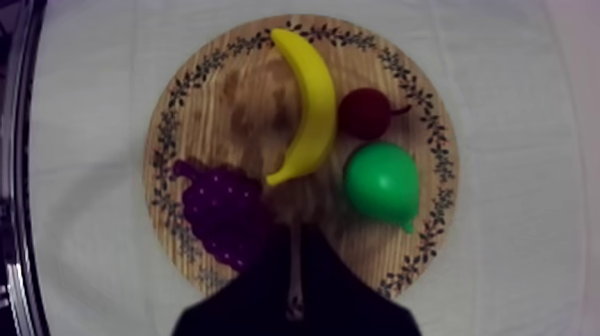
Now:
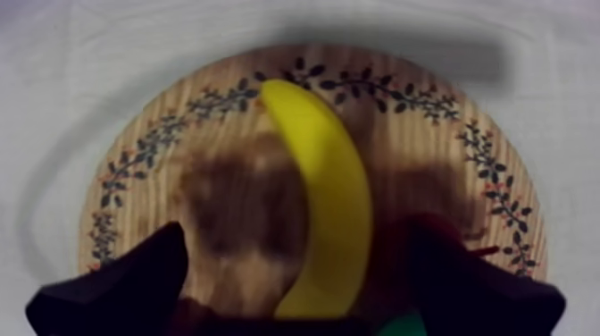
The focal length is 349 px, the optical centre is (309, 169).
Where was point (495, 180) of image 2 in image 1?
[405, 78]
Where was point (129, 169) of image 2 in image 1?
[190, 83]
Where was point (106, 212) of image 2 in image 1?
[172, 110]
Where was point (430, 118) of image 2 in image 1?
[361, 48]
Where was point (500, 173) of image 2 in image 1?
[407, 74]
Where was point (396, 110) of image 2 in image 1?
[341, 44]
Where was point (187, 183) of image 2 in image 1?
[227, 89]
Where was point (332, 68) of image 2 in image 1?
[306, 25]
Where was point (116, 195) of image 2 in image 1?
[180, 99]
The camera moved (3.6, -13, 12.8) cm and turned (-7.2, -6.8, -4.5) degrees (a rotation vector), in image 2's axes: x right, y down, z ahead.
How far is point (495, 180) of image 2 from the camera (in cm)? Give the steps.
Match in image 1: (405, 78)
Lens distortion: too large to triangulate
Estimated depth ≈ 17.9 cm
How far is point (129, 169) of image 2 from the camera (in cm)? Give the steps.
Match in image 1: (190, 83)
Lens distortion: too large to triangulate
Estimated depth ≈ 18.5 cm
